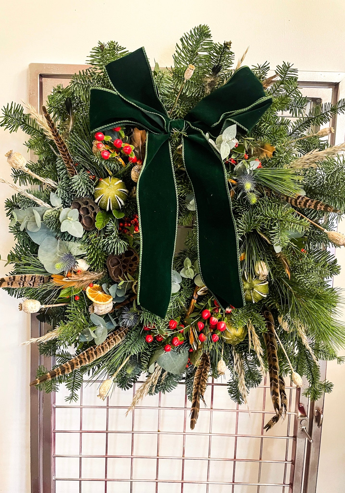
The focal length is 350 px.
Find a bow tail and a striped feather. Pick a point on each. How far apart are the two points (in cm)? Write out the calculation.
Bow tail: at (157, 225), depth ≈ 52.5 cm
Striped feather: at (84, 357), depth ≈ 55.9 cm
Gap in the image plane ≈ 24.1 cm
Depth gap = 55.9 - 52.5 = 3.4 cm
Total distance = √(gap in the image plane² + depth gap²) = √(24.1² + 3.4²) = 24.3 cm
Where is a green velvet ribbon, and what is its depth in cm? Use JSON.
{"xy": [198, 168], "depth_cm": 53.4}
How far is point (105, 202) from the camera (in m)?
0.550
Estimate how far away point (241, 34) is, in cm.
72.1
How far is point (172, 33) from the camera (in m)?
0.715
